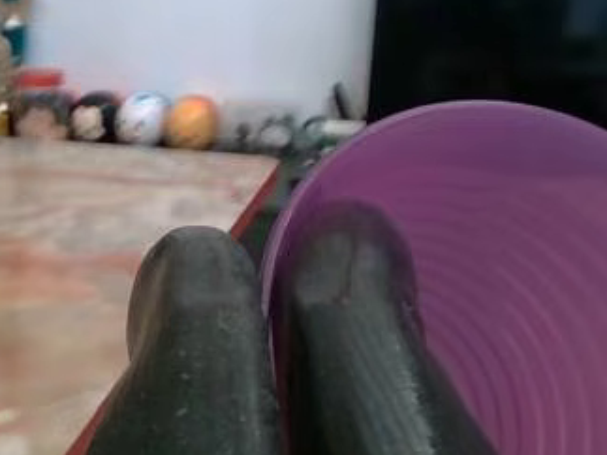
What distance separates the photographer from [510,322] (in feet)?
0.439

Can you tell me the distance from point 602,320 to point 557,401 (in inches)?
0.61

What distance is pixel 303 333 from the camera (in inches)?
2.98

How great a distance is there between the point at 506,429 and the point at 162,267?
74 millimetres

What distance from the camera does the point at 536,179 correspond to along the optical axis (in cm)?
11.9

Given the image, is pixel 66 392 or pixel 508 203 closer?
pixel 508 203

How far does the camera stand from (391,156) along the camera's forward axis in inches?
4.42

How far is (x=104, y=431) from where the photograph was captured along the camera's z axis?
0.064m

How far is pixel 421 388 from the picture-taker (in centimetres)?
6.7

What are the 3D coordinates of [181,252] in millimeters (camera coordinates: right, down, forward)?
(-14, 3, 88)

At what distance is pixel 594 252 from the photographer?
0.123 metres

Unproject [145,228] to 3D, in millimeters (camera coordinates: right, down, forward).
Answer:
(-142, 2, 666)

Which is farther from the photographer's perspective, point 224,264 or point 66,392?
point 66,392

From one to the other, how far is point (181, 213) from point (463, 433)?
0.665m

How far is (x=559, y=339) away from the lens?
0.425 feet

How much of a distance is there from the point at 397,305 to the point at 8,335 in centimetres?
43.0

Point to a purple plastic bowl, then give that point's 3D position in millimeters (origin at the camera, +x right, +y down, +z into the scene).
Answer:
(577, 378), at (43, 24, 127)
